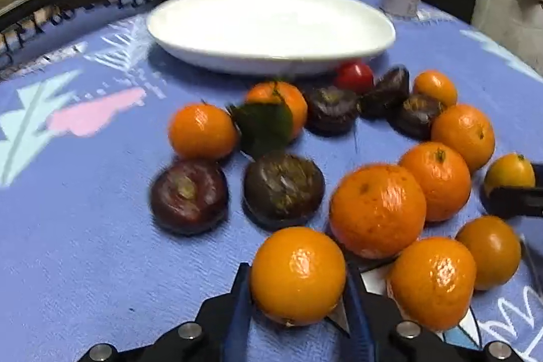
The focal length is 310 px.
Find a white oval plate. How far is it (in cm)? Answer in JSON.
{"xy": [286, 30], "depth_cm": 31.5}
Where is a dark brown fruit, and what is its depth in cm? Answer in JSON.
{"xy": [191, 192], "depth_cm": 13.9}
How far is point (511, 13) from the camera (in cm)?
106.6
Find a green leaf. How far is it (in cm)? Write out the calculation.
Location: (264, 124)
Edges: (241, 133), (292, 116)
Span in the image = sqrt((292 - 241)^2 + (133 - 116)^2) = 54 px
Real span: about 3.0 cm
Depth = focal length * real span / span in the image = 310 * 3.0 / 54 = 17.2 cm
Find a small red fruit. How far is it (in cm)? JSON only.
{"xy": [354, 76], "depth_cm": 22.2}
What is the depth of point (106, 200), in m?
0.152
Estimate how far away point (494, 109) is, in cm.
26.3
